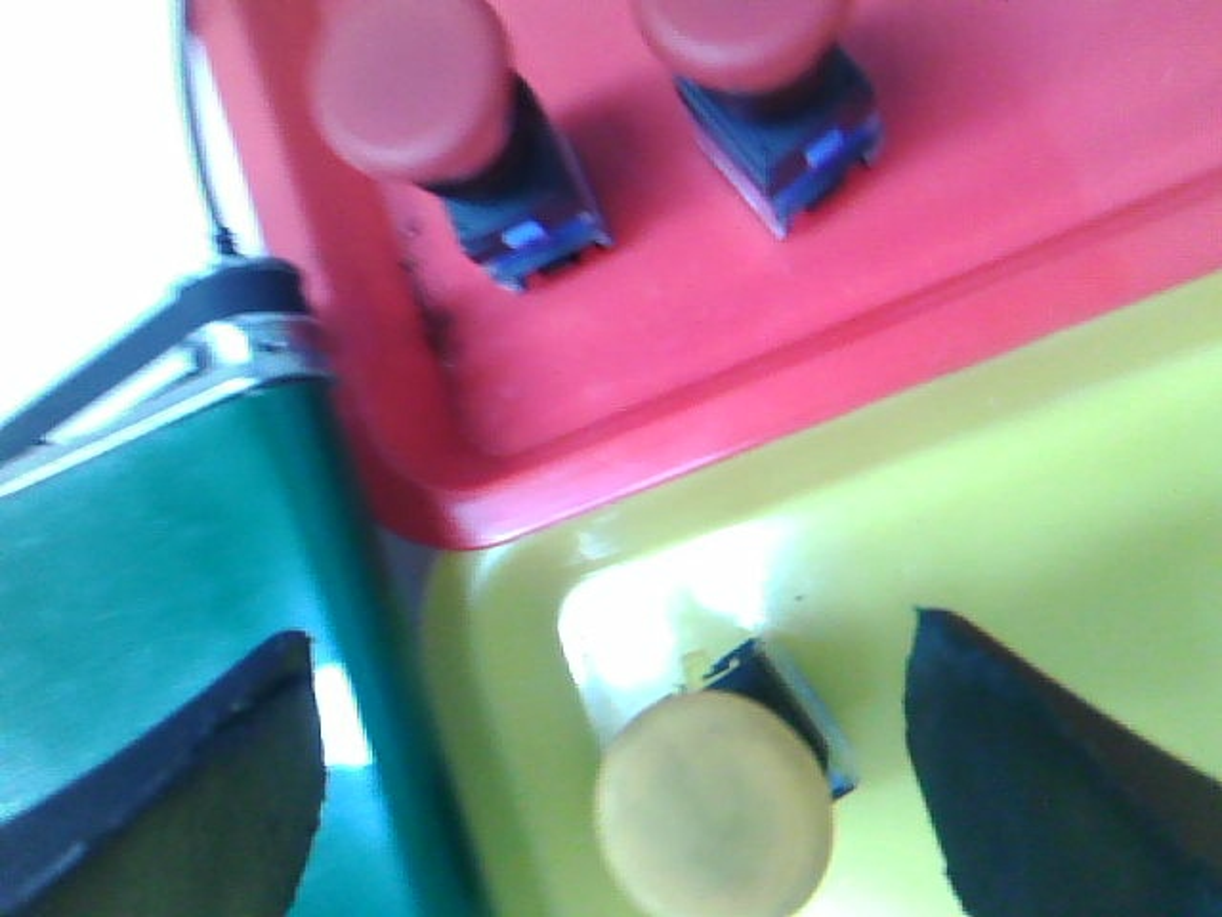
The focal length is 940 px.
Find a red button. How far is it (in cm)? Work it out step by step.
Pixel: (413, 75)
Opposite edges: (314, 91), (510, 91)
Size in the image = 510 - 314 = 196 px
Real size: about 3.7 cm
Distance from the camera = focal length * real size / size in the image = 940 * 3.7 / 196 = 17.7 cm
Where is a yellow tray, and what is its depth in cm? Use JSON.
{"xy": [1033, 495], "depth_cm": 21.3}
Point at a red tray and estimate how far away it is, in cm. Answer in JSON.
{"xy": [1041, 191], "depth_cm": 21.9}
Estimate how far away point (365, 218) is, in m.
0.248
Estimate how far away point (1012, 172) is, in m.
0.221
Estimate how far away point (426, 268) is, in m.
0.253
